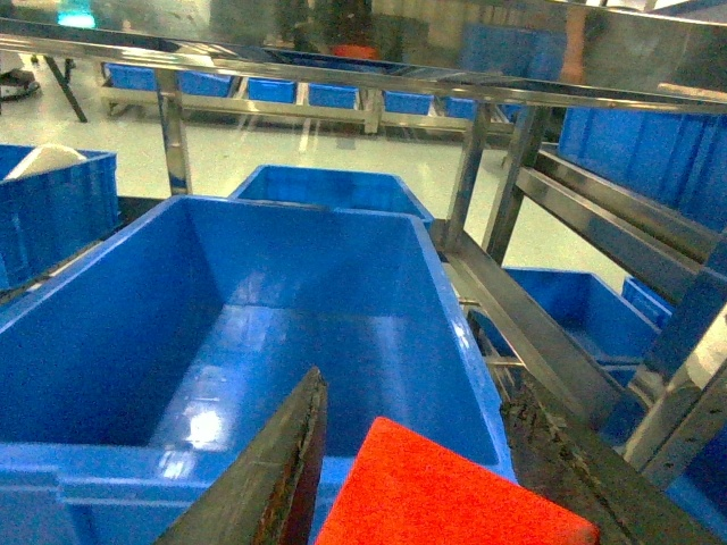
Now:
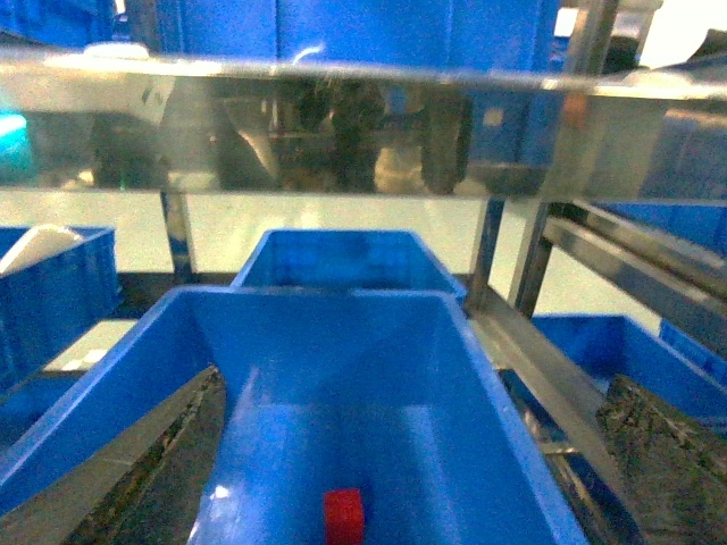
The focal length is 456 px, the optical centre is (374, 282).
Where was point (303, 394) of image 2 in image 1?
[286, 300]
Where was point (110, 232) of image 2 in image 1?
[112, 156]
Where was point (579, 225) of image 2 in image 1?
[552, 178]
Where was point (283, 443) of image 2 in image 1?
[265, 336]
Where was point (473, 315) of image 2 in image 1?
[447, 258]
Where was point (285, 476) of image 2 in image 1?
[265, 358]
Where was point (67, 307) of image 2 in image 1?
[73, 218]
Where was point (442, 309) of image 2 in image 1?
[409, 228]
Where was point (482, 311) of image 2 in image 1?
[456, 255]
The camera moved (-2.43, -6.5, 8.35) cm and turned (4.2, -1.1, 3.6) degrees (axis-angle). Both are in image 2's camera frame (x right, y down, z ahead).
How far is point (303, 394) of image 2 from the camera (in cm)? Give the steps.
Match in image 1: (286, 300)
Lens distortion: small
Without the rotation = (286, 300) rotated by (-4.2, 1.1, -3.6) degrees = (297, 339)
Parallax in y = 339 − 394 = -55 px
Pixels from centre = 339 − 282 = 57 px
Depth = (focal length × move down − pixels from centre × move ahead) / parallax = (456 × (-6.5) − 57 × 8.35) / (-55) = (-2964 − 475.95) / (-55) = -3439.95 / (-55) = 62.5 cm
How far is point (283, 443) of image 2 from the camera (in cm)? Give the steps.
Match in image 1: (265, 336)
Lens distortion: small
Without the rotation = (265, 336) rotated by (-4.2, 1.1, -3.6) degrees = (278, 376)
Parallax in y = 376 − 443 = -67 px
Pixels from centre = 376 − 282 = 94 px
Depth = (focal length × move down − pixels from centre × move ahead) / parallax = (456 × (-6.5) − 94 × 8.35) / (-67) = (-2964 − 784.9) / (-67) = -3748.9 / (-67) = 56.0 cm
